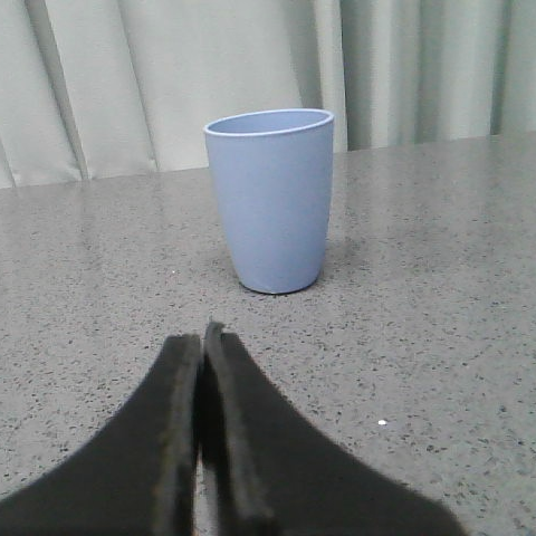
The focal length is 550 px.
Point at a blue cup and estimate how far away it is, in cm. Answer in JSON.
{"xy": [270, 156], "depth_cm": 30.1}
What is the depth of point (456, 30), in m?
0.617
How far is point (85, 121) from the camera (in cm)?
63.3
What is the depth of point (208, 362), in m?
0.100
